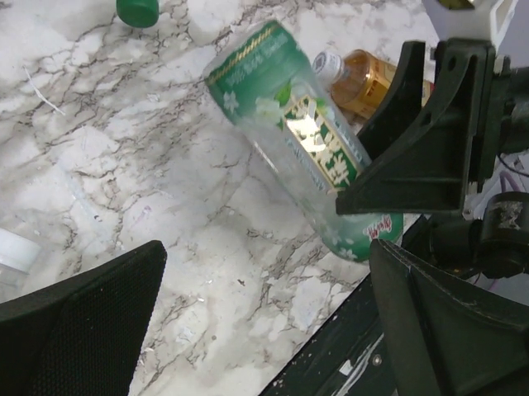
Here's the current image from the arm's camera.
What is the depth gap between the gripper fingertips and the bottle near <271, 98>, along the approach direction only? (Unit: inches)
4.2 in

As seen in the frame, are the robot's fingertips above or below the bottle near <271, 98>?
below

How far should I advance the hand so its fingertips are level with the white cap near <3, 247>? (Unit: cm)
3.1 cm

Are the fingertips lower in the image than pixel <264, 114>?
yes

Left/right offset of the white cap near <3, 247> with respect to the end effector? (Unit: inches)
6.1 in to the left

